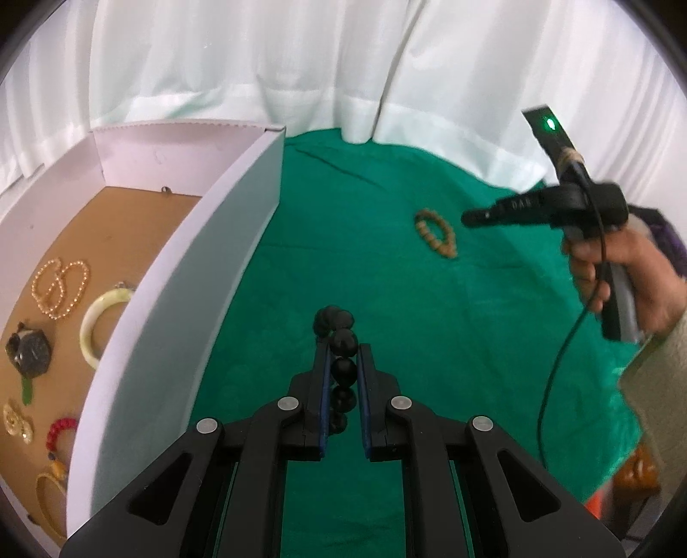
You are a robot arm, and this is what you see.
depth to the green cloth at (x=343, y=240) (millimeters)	282
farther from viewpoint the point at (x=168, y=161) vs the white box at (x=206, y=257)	point at (x=168, y=161)
